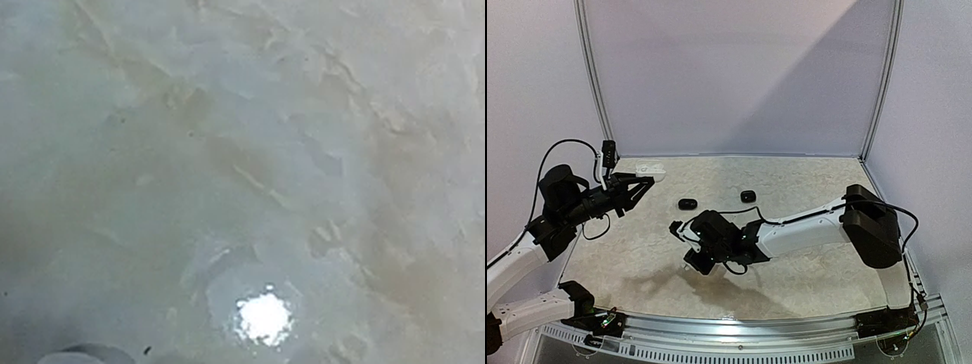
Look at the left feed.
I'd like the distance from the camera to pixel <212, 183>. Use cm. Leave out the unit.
14.7
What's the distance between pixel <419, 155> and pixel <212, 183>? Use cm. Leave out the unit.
5.8
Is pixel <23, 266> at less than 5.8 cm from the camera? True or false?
false
